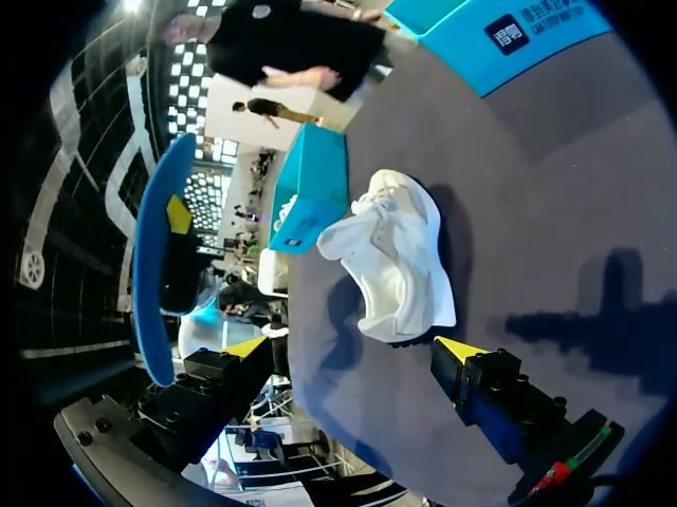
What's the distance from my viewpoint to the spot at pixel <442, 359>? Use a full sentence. Relative to the camera, the spot at pixel <442, 359> sits at a depth of 0.09 metres.
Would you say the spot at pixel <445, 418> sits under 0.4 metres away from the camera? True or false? true
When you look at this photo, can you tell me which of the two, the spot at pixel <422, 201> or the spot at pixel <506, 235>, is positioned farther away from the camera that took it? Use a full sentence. Between the spot at pixel <422, 201> and the spot at pixel <506, 235>, the one lying at greater depth is the spot at pixel <422, 201>.
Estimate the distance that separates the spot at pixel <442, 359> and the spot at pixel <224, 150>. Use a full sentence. The spot at pixel <442, 359> and the spot at pixel <224, 150> are 8.19 metres apart.
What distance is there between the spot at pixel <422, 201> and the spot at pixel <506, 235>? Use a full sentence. The distance of the spot at pixel <422, 201> from the spot at pixel <506, 235> is about 0.13 metres.
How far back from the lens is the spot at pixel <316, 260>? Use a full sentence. The camera sees the spot at pixel <316, 260> at a depth of 0.71 metres.
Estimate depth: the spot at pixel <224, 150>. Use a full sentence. From where the picture was taken, the spot at pixel <224, 150> is about 5.93 metres away.
